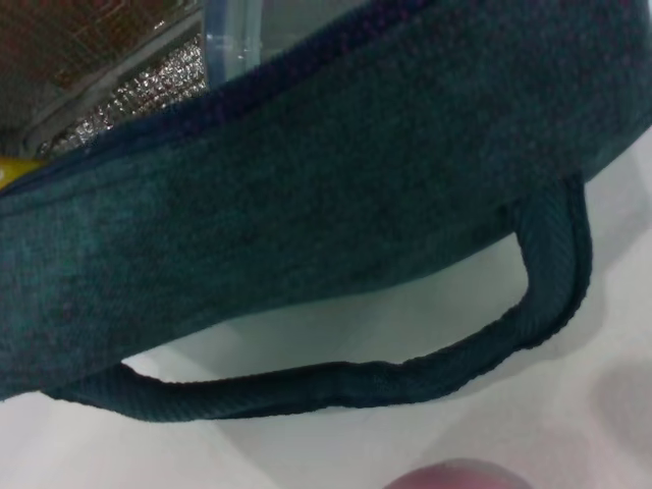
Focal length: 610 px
From this vantage point, how far off is the surface at [575, 437]? Answer in a sentence. That's 0.227 m.
distance camera the surface at [296, 457]
Tell me briefly. Roughly 0.251 m.
Estimate depth: the surface at [605, 305]. Answer in a sentence. I'd say 0.247 m.
Need depth of the surface at [210, 466] from the camera. Tell me briefly. Looks like 0.257 m.
distance from camera to the surface at [634, 254]? Tell me briefly. Roughly 0.253 m.
